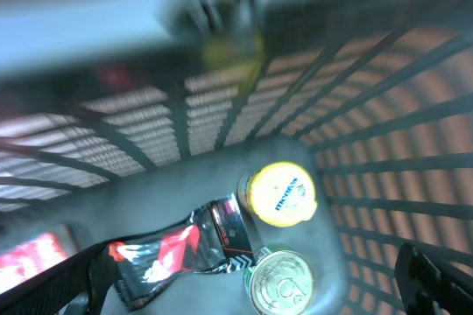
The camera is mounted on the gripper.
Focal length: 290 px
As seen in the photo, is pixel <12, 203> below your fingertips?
No

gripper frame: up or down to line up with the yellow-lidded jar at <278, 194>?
Down

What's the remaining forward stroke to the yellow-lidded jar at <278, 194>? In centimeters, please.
~13.2 centimeters

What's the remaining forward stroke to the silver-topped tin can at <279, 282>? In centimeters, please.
~14.7 centimeters

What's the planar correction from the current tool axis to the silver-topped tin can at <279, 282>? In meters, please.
Right: 0.028 meters and down: 0.185 meters

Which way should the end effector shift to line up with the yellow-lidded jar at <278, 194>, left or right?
Right

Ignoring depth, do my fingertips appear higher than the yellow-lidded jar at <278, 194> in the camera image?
No

